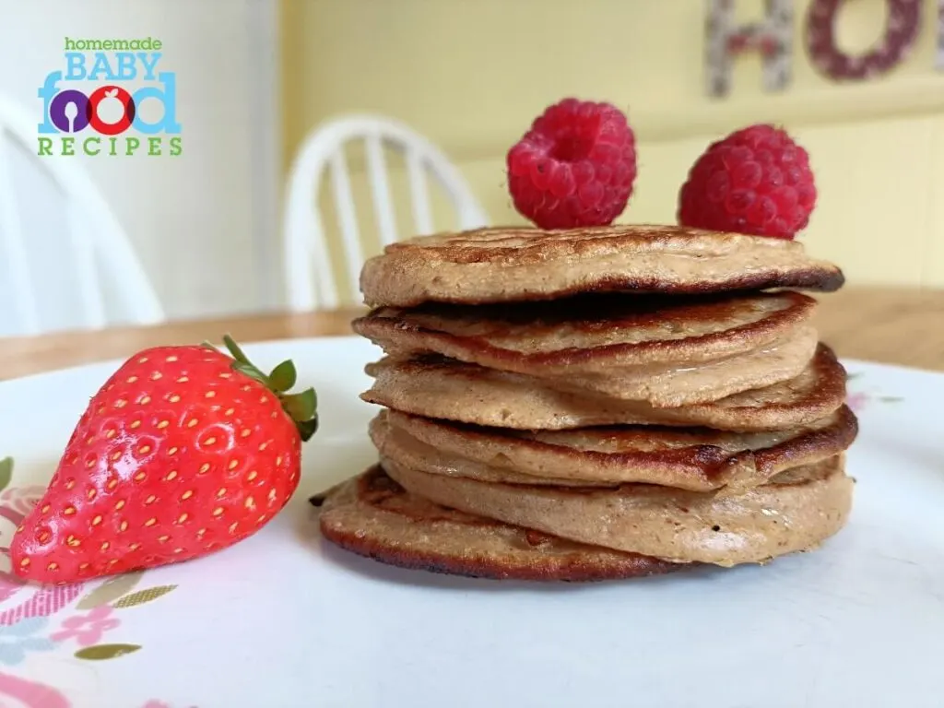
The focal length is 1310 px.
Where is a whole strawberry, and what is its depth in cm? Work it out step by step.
Location: (169, 465)
Edge pixels: (13, 566), (293, 383)
Size in the image = √((293 - 13)² + (566 - 383)²) = 334 px
Actual size ≈ 4.9 cm
Distance from the camera = focal length × actual size / size in the image = 1310 × 4.9 / 334 = 19.2 cm
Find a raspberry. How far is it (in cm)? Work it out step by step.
Location: (750, 185)
Edge pixels: (678, 196), (812, 175)
Size in the image = √((812 - 678)² + (196 - 175)²) = 136 px
Actual size ≈ 2.2 cm
Distance from the camera = focal length × actual size / size in the image = 1310 × 2.2 / 136 = 21.2 cm
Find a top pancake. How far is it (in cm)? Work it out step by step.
Location: (584, 266)
Edge pixels: (360, 274), (829, 263)
Size in the image = √((829 - 360)² + (274 - 263)²) = 469 px
Actual size ≈ 6.5 cm
Distance from the camera = focal length × actual size / size in the image = 1310 × 6.5 / 469 = 18.2 cm
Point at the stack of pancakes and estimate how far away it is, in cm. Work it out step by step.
Location: (597, 403)
Edge pixels: (371, 422), (843, 392)
Size in the image = √((843 - 371)² + (422 - 392)²) = 473 px
Actual size ≈ 6.7 cm
Distance from the camera = focal length × actual size / size in the image = 1310 × 6.7 / 473 = 18.6 cm
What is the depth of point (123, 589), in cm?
18.3
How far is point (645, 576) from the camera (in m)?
0.184
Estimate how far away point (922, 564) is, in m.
0.189
